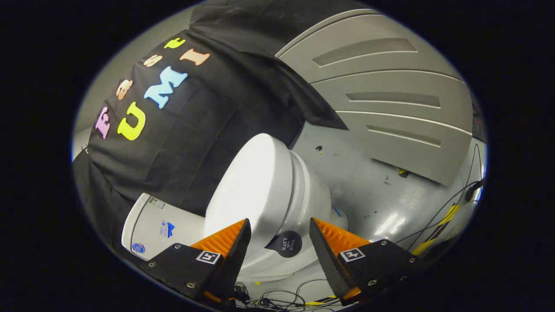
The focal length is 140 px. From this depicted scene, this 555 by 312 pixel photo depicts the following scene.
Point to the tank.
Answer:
(151, 225)

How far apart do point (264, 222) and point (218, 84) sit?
1.135m

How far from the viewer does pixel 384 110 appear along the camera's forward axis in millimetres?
223

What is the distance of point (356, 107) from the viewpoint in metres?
0.285

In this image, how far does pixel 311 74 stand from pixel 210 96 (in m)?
0.913

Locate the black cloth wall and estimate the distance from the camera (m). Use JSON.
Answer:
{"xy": [195, 130], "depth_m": 0.878}

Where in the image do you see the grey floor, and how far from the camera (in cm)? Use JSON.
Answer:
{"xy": [381, 195], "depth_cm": 43.1}

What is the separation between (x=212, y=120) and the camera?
91.4 centimetres

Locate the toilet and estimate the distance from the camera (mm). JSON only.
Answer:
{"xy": [303, 195], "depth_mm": 212}

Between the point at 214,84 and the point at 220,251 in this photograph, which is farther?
the point at 214,84

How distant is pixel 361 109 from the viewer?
281 millimetres

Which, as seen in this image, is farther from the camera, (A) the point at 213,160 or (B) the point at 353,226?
(A) the point at 213,160

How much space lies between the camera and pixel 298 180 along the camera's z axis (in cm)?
21.9

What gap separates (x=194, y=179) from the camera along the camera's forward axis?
0.933m

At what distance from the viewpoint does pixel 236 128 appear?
0.992 metres

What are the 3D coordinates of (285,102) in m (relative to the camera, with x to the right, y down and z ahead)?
(0.028, -0.556, 1.062)

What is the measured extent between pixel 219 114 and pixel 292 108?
0.588m

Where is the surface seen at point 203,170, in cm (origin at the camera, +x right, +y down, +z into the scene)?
(-59.2, 8.0, 95.5)

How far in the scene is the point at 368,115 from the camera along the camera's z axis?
277 mm

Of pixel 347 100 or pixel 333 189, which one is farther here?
pixel 333 189

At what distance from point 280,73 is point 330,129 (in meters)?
0.579
